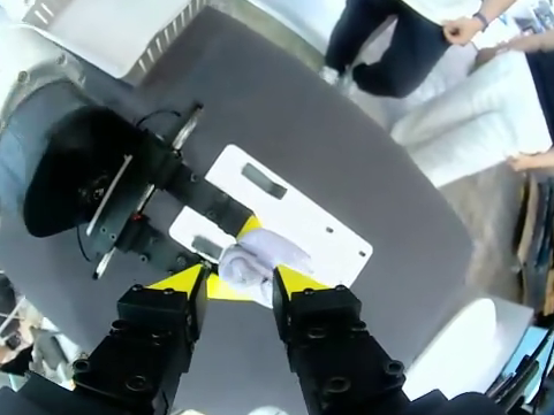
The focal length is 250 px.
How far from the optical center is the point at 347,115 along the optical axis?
0.366m

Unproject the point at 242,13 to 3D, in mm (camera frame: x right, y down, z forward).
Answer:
(-156, -1024, 979)

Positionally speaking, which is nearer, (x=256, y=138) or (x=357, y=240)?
(x=256, y=138)

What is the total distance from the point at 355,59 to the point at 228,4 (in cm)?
75.4

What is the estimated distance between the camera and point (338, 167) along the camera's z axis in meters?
0.370

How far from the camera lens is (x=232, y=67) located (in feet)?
1.042

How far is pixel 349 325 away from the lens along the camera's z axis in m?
0.075

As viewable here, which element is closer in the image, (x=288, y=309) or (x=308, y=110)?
(x=288, y=309)

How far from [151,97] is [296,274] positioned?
1.088 ft

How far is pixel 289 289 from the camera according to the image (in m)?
0.091

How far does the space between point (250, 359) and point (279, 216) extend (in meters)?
0.266

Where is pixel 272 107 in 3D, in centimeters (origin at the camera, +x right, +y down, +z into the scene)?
(-0.5, -14.7, 33.8)

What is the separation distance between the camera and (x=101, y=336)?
1.023ft

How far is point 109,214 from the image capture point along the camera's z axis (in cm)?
11.3

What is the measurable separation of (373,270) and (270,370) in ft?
0.866

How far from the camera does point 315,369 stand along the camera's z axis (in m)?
0.058

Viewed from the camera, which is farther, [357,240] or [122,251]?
[357,240]

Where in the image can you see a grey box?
[174, 9]
